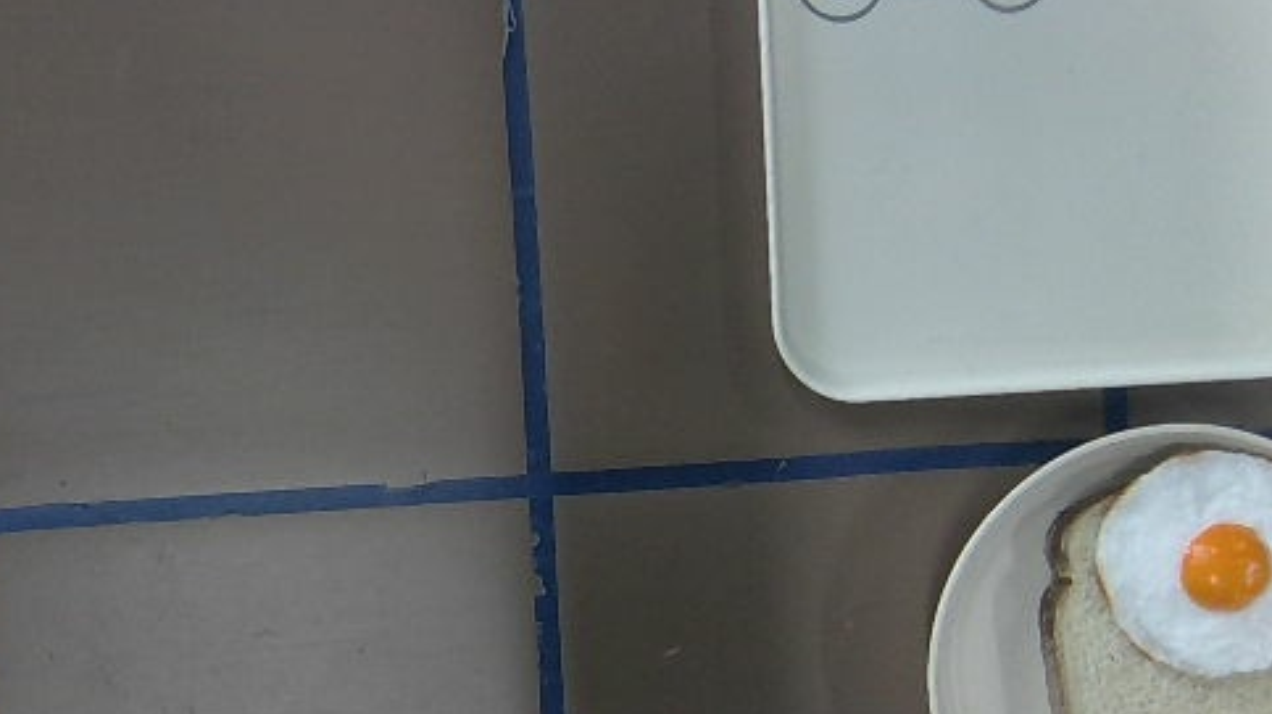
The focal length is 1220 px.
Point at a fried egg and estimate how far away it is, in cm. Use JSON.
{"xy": [1207, 541], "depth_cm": 47.9}
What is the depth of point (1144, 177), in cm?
49.8
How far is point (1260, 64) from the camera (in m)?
0.496
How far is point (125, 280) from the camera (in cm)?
50.1
